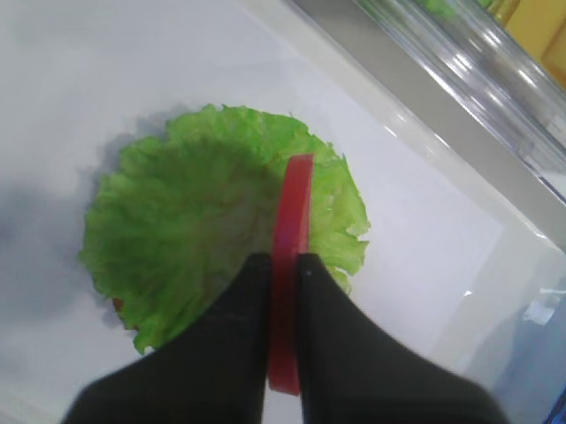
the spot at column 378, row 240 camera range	23 centimeters
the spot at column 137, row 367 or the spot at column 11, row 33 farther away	the spot at column 11, row 33
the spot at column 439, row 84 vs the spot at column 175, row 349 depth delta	14 centimeters
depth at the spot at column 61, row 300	19 centimeters
